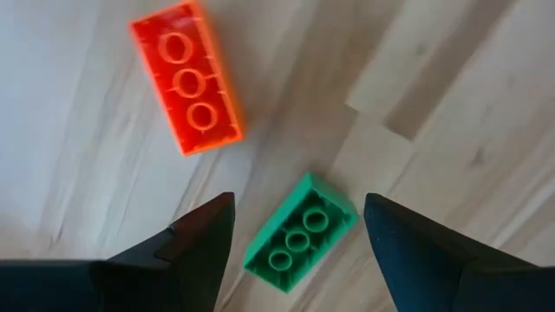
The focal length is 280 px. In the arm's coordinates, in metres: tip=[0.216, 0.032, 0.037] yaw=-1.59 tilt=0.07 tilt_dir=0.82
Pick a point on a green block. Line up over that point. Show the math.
Green block: pixel (315, 217)
Going straight down, the gripper lands at: (302, 163)
Offset right in the picture ≈ 0.006 m
Offset up in the picture ≈ -0.026 m
Picture right, in the arm's axes = (cos(yaw), sin(yaw)) = (cos(-1.59), sin(-1.59)) = (-0.019, -1.000)
Picture up, in the arm's axes = (-sin(yaw), cos(yaw)) = (1.000, -0.019)
Move = offset right × picture right + offset up × picture up = 0.006 × (-0.019, -1.000) + (-0.026) × (1.000, -0.019) = (-0.026, -0.006) m
Goal = tip + move = (0.216, 0.032) + (-0.026, -0.006) = (0.190, 0.026) m
Distance to move = √((-0.026)² + (-0.006)²) = 0.027 m
Lined up to begin with (within 0.02 m)? 0.027 ≥ 0.02, so no
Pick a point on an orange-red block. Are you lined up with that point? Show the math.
Orange-red block: pixel (172, 34)
Going straight down, the gripper lands at: (302, 163)
Offset right in the picture ≈ -0.059 m
Offset up in the picture ≈ 0.067 m
Picture right, in the arm's axes = (cos(yaw), sin(yaw)) = (cos(-1.59), sin(-1.59)) = (-0.019, -1.000)
Picture up, in the arm's axes = (-sin(yaw), cos(yaw)) = (1.000, -0.019)
Move = offset right × picture right + offset up × picture up = -0.059 × (-0.019, -1.000) + 0.067 × (1.000, -0.019) = (0.068, 0.058) m
Goal = tip + move = (0.216, 0.032) + (0.068, 0.058) = (0.284, 0.090) m
Distance to move = √(0.068² + 0.058²) = 0.089 m
Lined up (within 0.02 m)? 0.089 ≥ 0.02, so no
